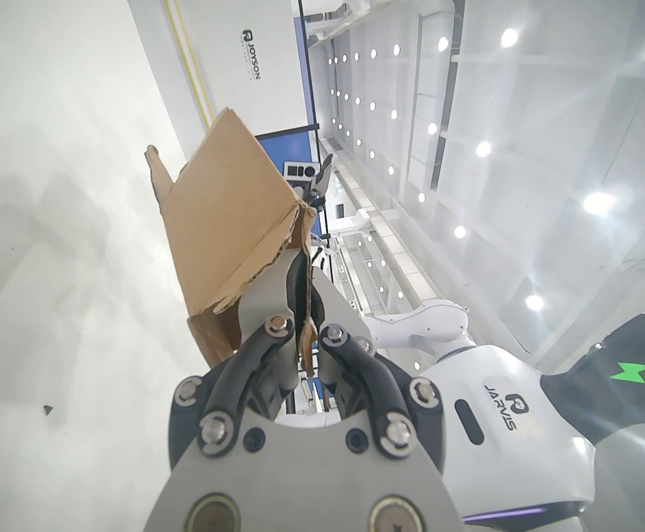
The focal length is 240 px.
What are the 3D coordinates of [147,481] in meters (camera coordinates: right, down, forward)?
(-0.183, 0.240, 0.253)

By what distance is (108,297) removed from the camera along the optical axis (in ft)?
0.84

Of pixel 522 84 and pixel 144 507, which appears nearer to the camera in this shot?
pixel 144 507

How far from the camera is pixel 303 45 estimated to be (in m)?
2.33

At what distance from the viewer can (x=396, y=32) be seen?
487.2 centimetres

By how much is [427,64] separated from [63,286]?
6342 millimetres

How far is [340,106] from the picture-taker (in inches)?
281.58

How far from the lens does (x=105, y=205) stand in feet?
0.89

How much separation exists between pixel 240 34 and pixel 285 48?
0.43m

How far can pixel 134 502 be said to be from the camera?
226 millimetres

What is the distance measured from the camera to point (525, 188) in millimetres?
3342

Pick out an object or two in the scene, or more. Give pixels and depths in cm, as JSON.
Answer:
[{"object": "white table", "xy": [75, 283], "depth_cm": 21.9}, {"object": "carton", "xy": [226, 212], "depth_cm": 11.4}]

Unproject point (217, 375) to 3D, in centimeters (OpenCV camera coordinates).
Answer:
(-2.9, 3.3, 7.6)

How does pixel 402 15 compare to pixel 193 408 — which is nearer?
pixel 193 408

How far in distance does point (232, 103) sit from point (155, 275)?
112.80 inches

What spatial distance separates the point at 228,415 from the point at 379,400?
0.131 ft

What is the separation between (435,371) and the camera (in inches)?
18.70

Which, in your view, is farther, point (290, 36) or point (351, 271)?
point (351, 271)
